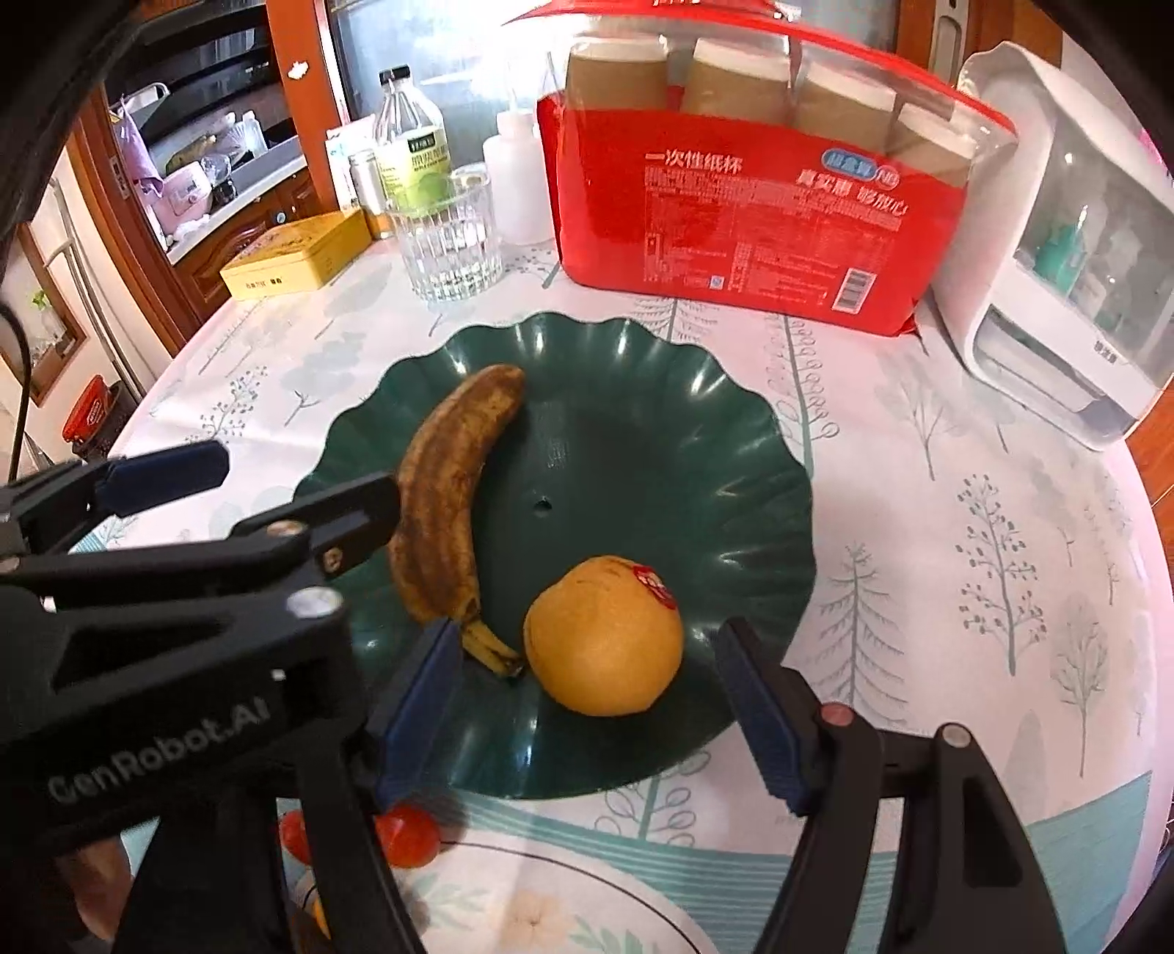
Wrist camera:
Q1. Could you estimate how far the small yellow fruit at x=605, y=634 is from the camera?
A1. Around 5.1 inches.

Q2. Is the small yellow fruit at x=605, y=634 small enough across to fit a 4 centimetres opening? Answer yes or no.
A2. No.

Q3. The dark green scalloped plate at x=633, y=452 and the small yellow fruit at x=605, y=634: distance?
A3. Around 4.3 inches.

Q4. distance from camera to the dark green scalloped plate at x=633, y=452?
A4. Around 8.6 inches.

